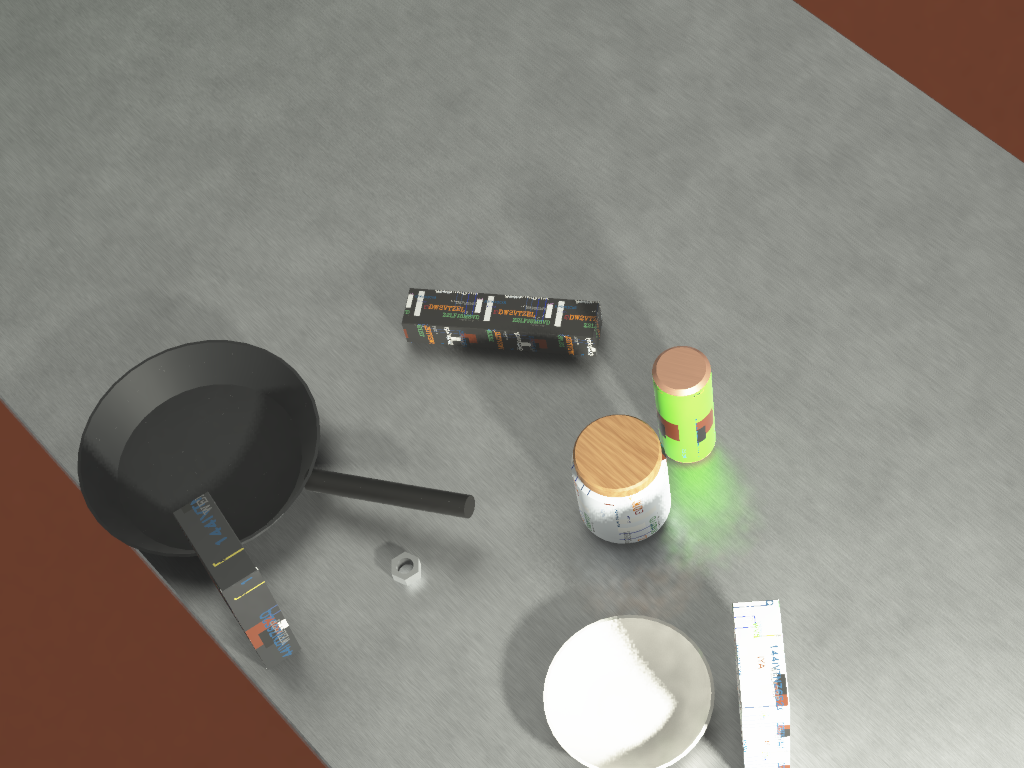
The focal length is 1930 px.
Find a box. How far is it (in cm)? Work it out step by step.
Location: (762, 684)
Edges: (737, 687), (786, 682)
Span in the image = sqrt((786 - 737)**2 + (687 - 682)**2) = 49 px
Physical span ~ 3.9 cm
Distance = focal length * physical span / span in the image = 1930 * 3.9 / 49 = 153.6 cm
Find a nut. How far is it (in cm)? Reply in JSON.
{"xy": [404, 561], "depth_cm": 181.8}
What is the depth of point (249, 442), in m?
1.910
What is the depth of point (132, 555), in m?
2.730
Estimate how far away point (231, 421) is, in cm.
192.5
